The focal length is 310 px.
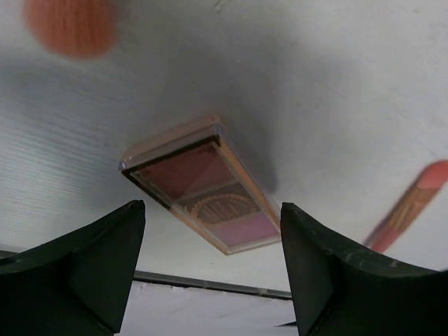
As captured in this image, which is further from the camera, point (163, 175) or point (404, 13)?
point (163, 175)

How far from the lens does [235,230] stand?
17.9cm

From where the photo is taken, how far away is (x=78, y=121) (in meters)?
0.114

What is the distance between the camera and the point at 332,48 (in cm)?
9.9

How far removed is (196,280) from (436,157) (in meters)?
0.199

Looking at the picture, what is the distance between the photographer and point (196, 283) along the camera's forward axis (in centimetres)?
26.3

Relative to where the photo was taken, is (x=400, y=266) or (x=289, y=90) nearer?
(x=400, y=266)

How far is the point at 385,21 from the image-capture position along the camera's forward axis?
9.3cm

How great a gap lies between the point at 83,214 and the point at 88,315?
87 millimetres

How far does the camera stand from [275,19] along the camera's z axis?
90 millimetres

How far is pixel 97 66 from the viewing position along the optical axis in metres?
0.097

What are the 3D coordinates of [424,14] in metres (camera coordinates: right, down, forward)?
(0.060, -0.046, 0.092)

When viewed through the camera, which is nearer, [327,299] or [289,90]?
[327,299]

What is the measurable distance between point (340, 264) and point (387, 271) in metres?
0.012

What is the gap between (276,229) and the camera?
0.181m

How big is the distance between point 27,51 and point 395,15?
11.1 cm

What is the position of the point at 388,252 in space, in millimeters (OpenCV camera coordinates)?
(132, 68, 242)
